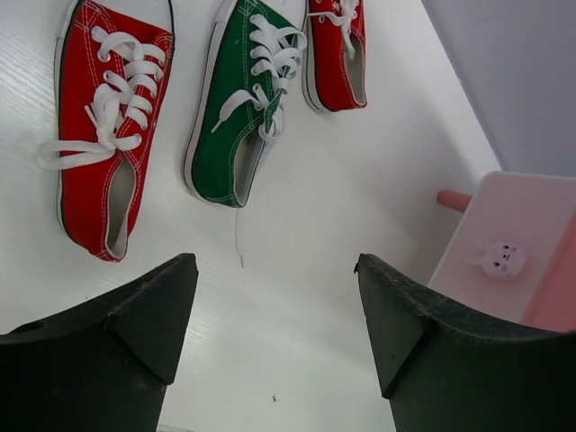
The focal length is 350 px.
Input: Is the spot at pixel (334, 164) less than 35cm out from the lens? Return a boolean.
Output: False
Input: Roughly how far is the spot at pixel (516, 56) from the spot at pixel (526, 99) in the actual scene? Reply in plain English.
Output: Taking depth into account, the spot at pixel (516, 56) and the spot at pixel (526, 99) are 9.4cm apart.
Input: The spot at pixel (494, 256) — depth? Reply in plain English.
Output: The spot at pixel (494, 256) lies at roughly 49.7cm from the camera.
